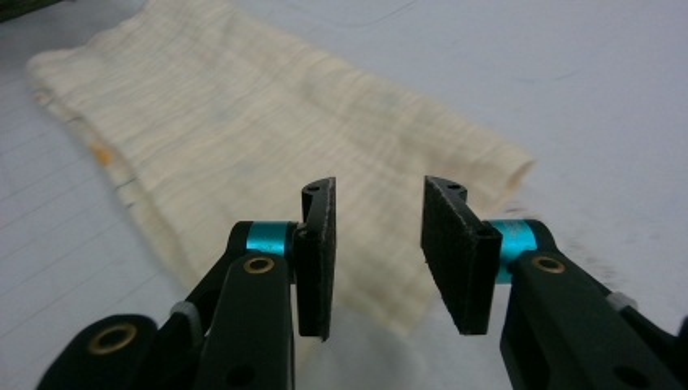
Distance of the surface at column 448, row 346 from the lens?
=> 0.125 meters
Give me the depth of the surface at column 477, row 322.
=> 0.072 meters
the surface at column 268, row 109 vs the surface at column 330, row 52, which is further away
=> the surface at column 330, row 52
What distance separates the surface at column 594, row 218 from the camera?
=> 0.153 meters
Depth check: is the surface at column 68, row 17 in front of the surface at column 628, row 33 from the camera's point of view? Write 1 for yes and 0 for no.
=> 0
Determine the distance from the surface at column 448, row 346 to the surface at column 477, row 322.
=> 0.061 meters
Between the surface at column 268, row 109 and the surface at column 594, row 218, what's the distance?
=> 0.176 meters
